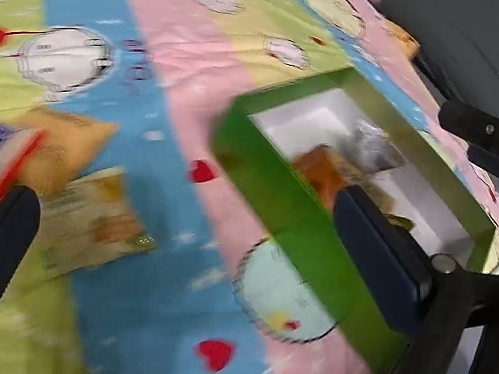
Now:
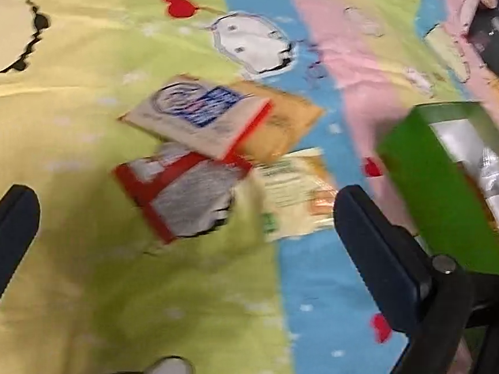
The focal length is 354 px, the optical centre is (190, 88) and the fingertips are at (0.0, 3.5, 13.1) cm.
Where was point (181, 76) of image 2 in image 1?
out of view
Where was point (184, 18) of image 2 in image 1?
out of view
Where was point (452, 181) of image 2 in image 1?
[289, 175]
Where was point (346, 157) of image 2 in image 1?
[163, 167]
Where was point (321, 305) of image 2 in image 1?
[128, 336]
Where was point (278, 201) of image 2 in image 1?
[57, 236]
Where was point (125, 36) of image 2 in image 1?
out of view
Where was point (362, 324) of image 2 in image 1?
[184, 353]
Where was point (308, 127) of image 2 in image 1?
[96, 147]
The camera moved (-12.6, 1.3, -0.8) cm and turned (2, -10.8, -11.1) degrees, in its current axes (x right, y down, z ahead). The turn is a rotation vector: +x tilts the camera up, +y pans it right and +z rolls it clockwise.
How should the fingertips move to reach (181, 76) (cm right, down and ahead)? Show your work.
In image 1: out of view, so can't triangulate
Depth by eye ≈ 29.2 cm
Right of the camera = (x - centre x) · depth / focal length = (181 - 190) · 29.2 / 354 = -0.7 cm
Down from the camera = (y - centre y) · depth / focal length = (76 - 88) · 29.2 / 354 = -1.0 cm
Offset = (right, down, depth) - fingertips = (-0.7, -1.0, 29.2) - (0.0, 3.5, 13.1) = (-0.7, -4.5, 16.1) cm
Between the fingers? no
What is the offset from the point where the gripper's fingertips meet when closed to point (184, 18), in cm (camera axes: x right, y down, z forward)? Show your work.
In image 1: out of view, so can't triangulate
Depth by eye ≈ 37.6 cm
Right of the camera ≈ -0.6 cm
Down from the camera ≈ -7.6 cm
Offset = (right, down, depth) - fingertips = (-0.6, -7.6, 37.6) - (0.0, 3.5, 13.1) = (-0.6, -11.1, 24.5) cm
Between the fingers? no
